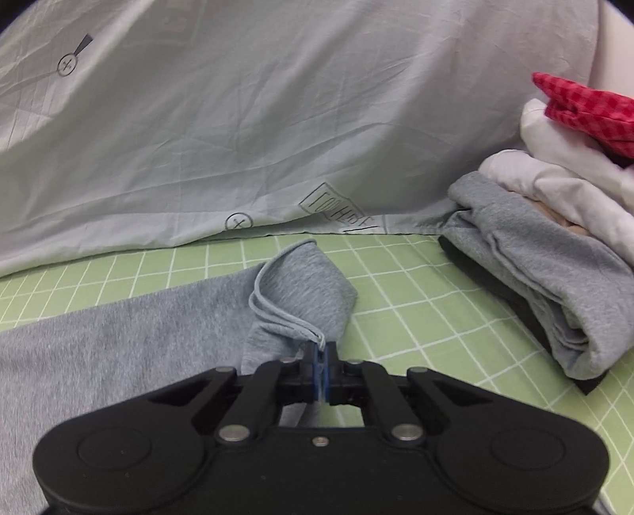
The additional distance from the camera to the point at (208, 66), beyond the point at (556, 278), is 0.06 m.
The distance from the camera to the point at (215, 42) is 0.20 m.
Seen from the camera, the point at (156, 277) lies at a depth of 0.25 m.
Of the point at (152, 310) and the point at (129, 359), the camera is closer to the point at (129, 359).
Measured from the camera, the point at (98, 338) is 0.18 m away.
